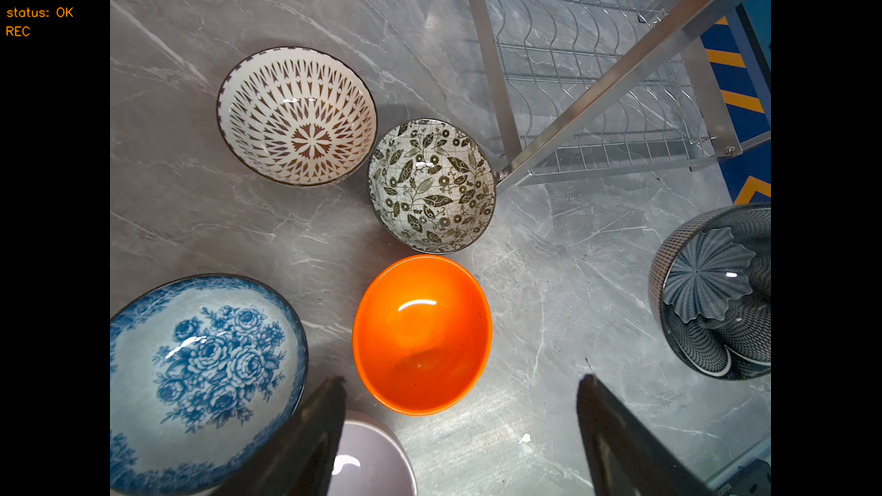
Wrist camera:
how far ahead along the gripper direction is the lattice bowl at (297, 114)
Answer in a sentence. Measured along the approach axis, the fingertips are short of the lattice bowl at (297, 114) by 22.7 cm.
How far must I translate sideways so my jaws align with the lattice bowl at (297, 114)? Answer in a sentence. The lateral move that lines the hand up with the lattice bowl at (297, 114) is 15.2 cm to the left.
